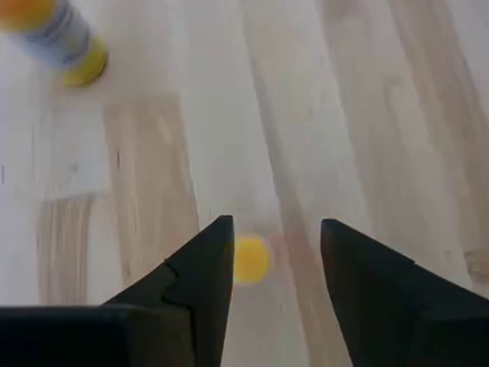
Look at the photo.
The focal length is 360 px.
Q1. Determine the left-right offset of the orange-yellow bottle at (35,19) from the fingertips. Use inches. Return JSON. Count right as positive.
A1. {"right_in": -3.8}

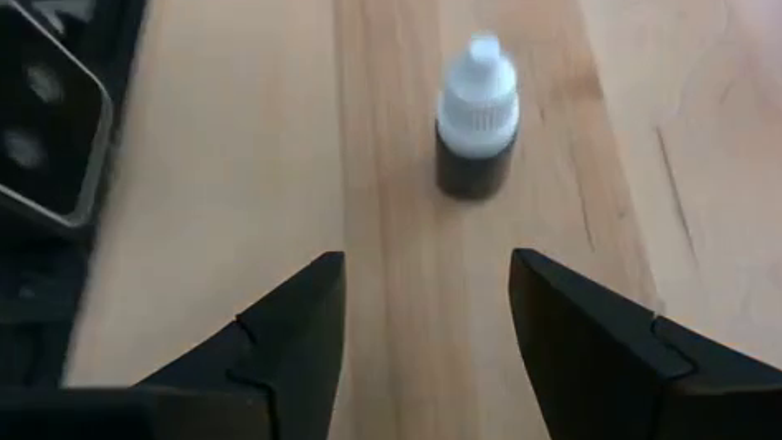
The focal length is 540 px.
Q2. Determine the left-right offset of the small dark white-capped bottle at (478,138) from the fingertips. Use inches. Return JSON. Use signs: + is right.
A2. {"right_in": 0.3}

